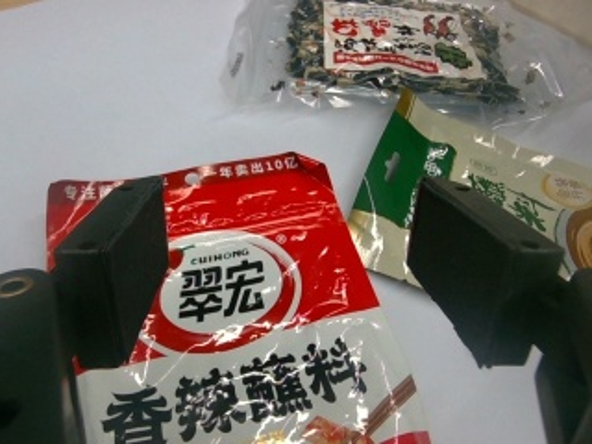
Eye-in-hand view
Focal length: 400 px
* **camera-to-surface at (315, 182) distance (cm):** 23.7
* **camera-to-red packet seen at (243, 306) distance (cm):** 19.4
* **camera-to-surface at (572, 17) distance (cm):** 37.5
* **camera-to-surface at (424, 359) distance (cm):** 19.6
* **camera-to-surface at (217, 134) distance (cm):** 26.6
